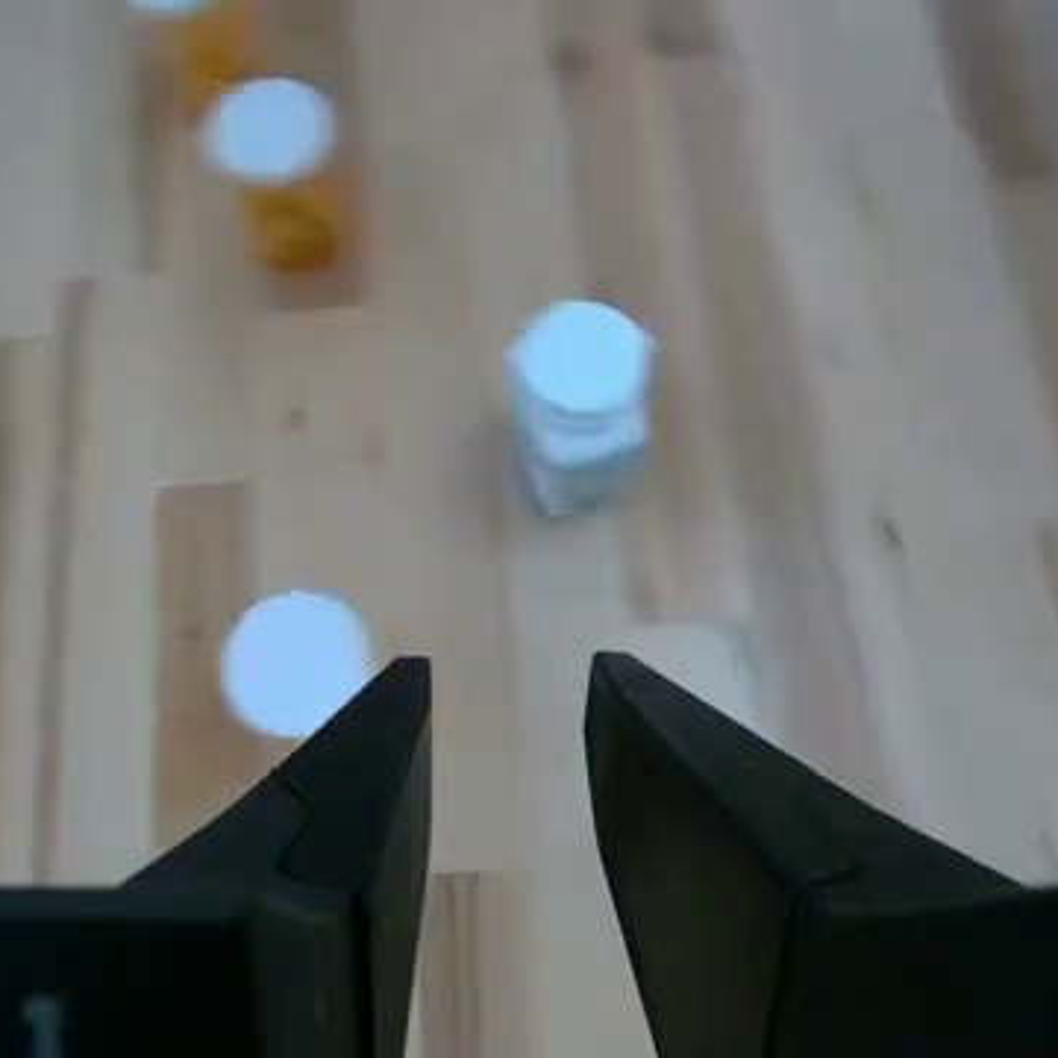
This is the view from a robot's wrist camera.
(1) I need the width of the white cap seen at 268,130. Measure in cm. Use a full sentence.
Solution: The estimated width of the white cap seen at 268,130 is 5.0 cm.
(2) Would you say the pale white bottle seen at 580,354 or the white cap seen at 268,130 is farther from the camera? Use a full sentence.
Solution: From the camera's viewpoint, the farther of the pale white bottle seen at 580,354 and the white cap seen at 268,130 is the white cap.
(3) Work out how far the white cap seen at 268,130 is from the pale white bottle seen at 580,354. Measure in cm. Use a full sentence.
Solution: Measured in 3D, the distance from the white cap seen at 268,130 to the pale white bottle seen at 580,354 is 15.2 cm.
